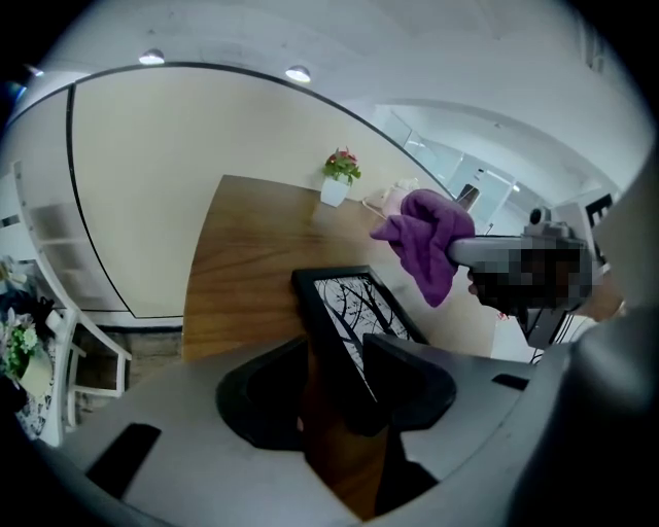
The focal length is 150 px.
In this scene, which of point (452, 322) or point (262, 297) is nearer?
point (262, 297)

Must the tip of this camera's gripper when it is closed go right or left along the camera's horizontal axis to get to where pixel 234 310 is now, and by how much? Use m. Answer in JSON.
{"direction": "left", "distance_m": 0.089}

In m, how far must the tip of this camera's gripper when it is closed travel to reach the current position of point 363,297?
0.067

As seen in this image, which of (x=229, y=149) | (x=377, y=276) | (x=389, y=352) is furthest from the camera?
(x=229, y=149)

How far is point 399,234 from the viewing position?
0.158m

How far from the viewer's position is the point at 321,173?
44.8 centimetres

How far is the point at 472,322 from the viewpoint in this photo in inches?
9.32

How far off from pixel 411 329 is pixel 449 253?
9.2cm

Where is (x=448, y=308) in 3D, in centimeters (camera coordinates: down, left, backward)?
(8.9, -21.6, -24.3)

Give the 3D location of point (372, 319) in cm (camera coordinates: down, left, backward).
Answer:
(6.0, -4.1, -14.9)

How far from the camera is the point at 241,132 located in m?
0.278

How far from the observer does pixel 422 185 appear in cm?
68.5

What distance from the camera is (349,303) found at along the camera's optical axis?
156mm

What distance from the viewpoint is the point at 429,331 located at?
0.178 m

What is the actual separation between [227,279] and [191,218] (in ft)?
1.306

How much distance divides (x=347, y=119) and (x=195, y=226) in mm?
549

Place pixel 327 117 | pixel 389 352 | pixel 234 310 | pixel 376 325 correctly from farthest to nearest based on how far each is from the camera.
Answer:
pixel 327 117, pixel 376 325, pixel 234 310, pixel 389 352

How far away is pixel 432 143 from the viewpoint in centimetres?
281.8

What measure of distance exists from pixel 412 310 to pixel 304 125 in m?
0.489

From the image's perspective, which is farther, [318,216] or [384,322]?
[318,216]

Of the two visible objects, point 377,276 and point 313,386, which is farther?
point 377,276

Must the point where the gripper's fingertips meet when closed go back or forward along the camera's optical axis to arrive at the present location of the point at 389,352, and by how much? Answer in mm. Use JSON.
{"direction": "back", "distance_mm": 41}

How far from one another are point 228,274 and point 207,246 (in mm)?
50

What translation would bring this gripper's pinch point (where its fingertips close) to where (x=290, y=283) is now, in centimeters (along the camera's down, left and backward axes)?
(-2.9, 5.2, -4.9)

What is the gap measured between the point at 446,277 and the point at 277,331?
6.19 inches

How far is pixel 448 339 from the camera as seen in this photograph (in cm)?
17.8

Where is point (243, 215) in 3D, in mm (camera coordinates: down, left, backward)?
(-72, 140, -220)
